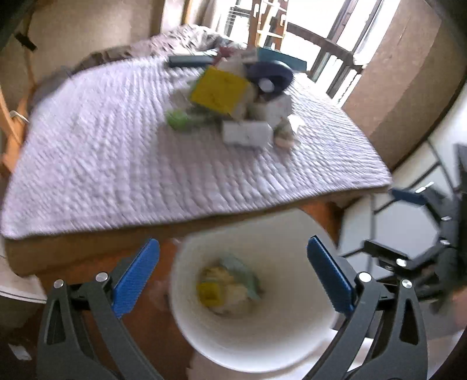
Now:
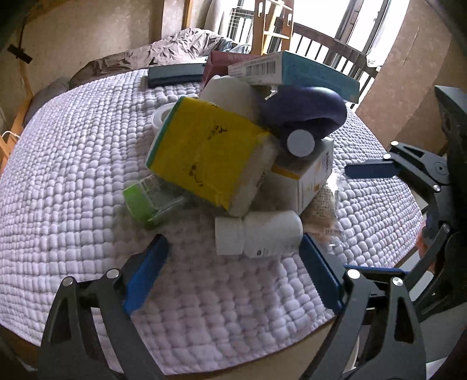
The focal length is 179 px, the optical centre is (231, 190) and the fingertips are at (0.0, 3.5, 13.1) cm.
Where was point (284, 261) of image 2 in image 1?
[263, 154]
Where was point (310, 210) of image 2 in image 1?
[279, 130]
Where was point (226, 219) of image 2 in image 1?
[229, 121]
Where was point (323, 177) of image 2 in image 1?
[285, 113]
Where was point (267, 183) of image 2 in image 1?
[250, 108]
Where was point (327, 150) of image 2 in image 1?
[286, 97]
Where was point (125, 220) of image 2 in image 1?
[165, 129]
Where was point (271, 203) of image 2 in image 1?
[253, 118]
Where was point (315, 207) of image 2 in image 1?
[282, 129]
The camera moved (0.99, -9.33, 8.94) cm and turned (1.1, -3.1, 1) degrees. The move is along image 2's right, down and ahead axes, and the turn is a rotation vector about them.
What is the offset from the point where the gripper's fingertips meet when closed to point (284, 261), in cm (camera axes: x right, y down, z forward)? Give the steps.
Same point in image 1: (263, 154)
Lens distortion: too large to triangulate
Depth ≈ 12.2 cm
Right of the camera ≈ 4.0 cm
Down from the camera ≈ 5.3 cm
Offset = (right, down, depth) - fingertips = (4.0, 5.3, 12.2) - (0.0, 3.5, 13.1) = (4.0, 1.8, -0.9) cm
Between the fingers? maybe
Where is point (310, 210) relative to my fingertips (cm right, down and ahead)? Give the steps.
Same point in image 1: (279, 130)
Lens distortion: too large to triangulate
Depth ≈ 13.5 cm
Right of the camera ≈ 6.5 cm
Down from the camera ≈ 1.6 cm
Offset = (right, down, depth) - fingertips = (6.5, 1.6, 13.5) - (0.0, 3.5, 13.1) = (6.5, -1.9, 0.4) cm
Between the fingers? no
